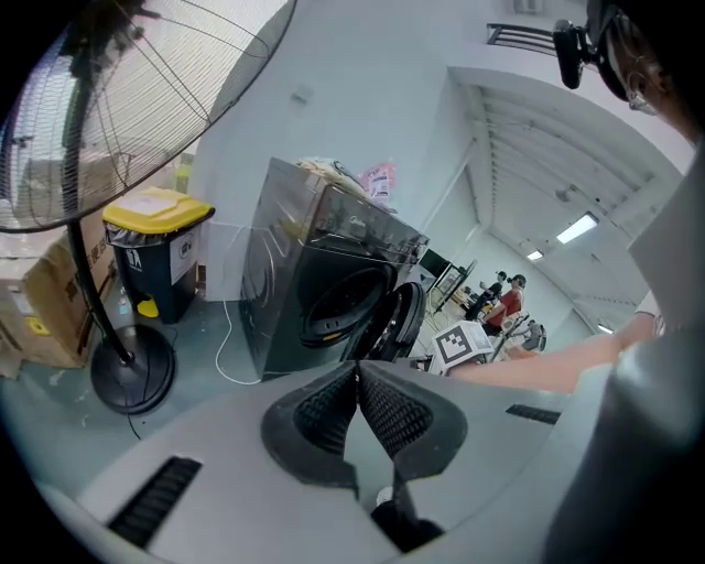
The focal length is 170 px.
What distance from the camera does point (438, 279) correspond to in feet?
8.939

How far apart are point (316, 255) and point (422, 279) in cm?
160.2

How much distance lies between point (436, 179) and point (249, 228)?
77.16 inches

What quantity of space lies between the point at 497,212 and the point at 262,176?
5.047m

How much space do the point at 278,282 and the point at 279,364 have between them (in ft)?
1.302

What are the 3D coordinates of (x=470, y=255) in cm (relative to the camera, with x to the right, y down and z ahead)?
(377.6, -81.2, 467.9)

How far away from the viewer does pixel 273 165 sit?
0.505m

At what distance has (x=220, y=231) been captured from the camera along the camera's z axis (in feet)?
2.076

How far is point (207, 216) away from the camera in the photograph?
1.915ft

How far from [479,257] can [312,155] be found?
5628mm

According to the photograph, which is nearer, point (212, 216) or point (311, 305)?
point (311, 305)

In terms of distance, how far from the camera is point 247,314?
723mm

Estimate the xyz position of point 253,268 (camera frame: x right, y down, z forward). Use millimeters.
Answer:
(-411, -49, 623)

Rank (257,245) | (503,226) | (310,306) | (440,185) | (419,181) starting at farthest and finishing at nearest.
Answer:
(503,226)
(440,185)
(419,181)
(257,245)
(310,306)

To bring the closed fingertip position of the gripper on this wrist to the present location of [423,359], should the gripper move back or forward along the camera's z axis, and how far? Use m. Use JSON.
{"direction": "forward", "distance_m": 0.179}

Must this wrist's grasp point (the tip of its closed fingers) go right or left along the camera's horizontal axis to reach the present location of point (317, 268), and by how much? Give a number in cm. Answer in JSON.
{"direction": "left", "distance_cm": 9.4}

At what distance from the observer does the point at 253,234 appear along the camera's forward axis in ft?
2.127

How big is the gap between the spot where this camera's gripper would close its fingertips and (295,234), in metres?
0.323

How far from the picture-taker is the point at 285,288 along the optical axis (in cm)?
38.8

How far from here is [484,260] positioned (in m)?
4.438

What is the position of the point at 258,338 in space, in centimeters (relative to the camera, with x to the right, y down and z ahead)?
(-37.7, 23.2, 58.3)

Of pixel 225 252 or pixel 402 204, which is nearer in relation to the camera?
pixel 225 252

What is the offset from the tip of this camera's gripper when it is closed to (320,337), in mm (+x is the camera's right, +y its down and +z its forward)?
(-151, 190, 562)

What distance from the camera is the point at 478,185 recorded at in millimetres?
2561

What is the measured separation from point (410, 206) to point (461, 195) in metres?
1.786

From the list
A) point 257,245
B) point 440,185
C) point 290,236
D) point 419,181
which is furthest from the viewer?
point 440,185

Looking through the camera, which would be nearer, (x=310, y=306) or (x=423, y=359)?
(x=423, y=359)
